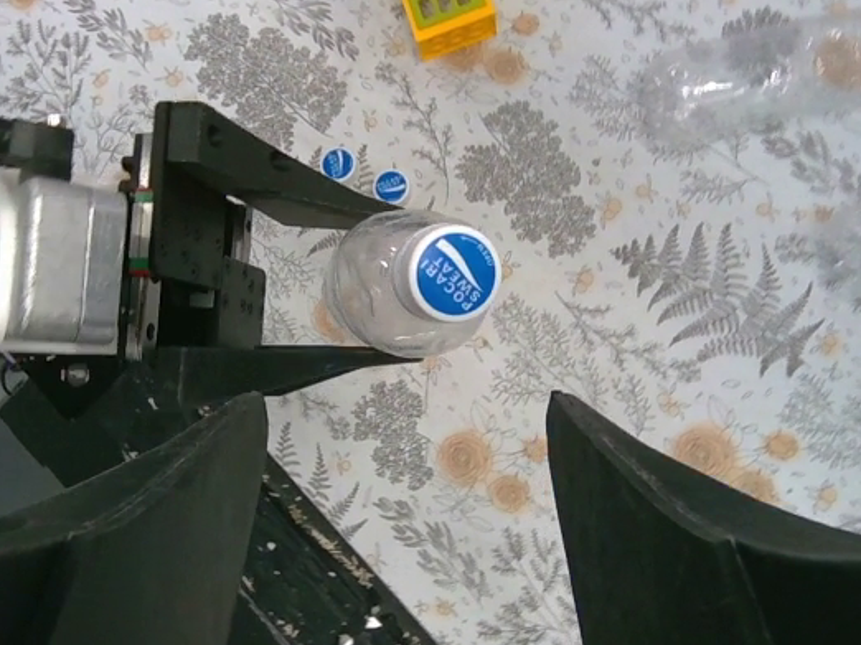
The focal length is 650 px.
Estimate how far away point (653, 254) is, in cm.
48.6
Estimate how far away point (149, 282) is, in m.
0.223
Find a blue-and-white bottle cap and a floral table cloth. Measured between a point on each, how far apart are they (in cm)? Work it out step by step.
Blue-and-white bottle cap: at (454, 263), depth ≈ 19.0 cm
Floral table cloth: at (787, 398), depth ≈ 46.3 cm
Difference across the image ≈ 26.7 cm
Depth difference = 46.3 − 19.0 = 27.3 cm
Straight-line distance = √(difference across the image² + depth difference²) = √(26.7² + 27.3²) = 38.2 cm
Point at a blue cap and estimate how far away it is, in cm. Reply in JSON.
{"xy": [391, 183], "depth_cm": 50.3}
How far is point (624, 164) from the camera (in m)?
0.496
